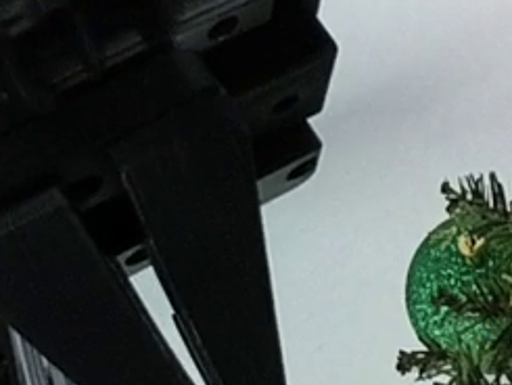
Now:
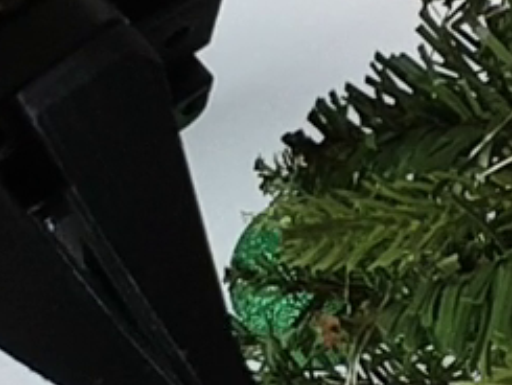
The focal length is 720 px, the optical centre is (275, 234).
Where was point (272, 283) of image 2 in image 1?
[473, 310]
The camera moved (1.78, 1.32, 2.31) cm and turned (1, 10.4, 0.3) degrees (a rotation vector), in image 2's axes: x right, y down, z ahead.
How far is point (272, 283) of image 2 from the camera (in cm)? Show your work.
Match in image 1: (473, 310)
Lens distortion: too large to triangulate
Depth ~ 18.1 cm
